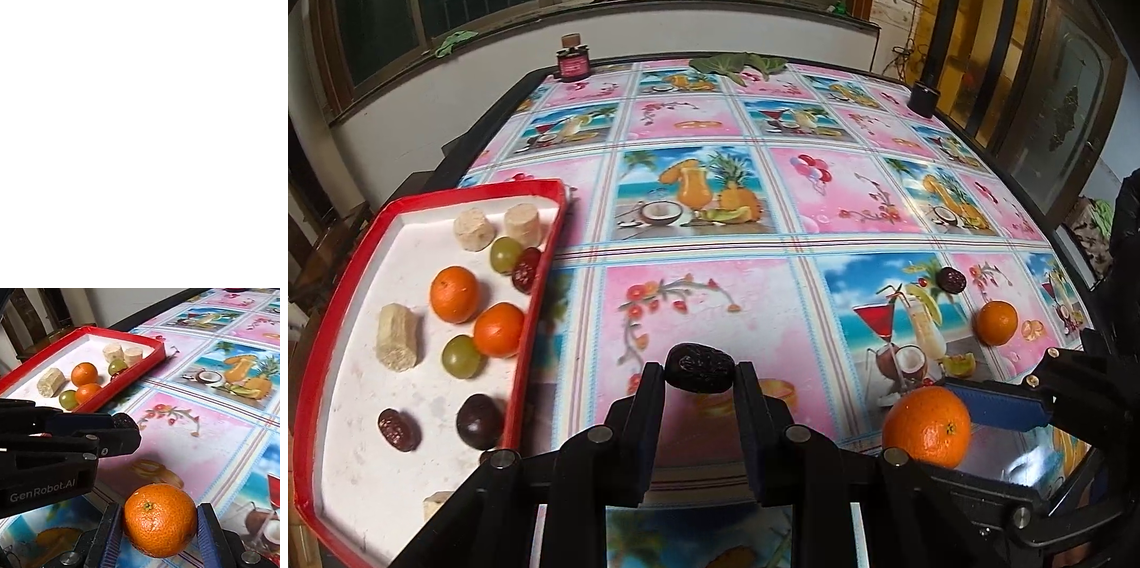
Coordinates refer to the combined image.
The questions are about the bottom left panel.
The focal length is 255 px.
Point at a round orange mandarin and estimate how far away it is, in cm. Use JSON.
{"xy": [160, 521], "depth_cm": 10.7}
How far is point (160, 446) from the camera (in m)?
0.240
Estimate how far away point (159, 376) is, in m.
0.328
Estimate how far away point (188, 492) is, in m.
0.200
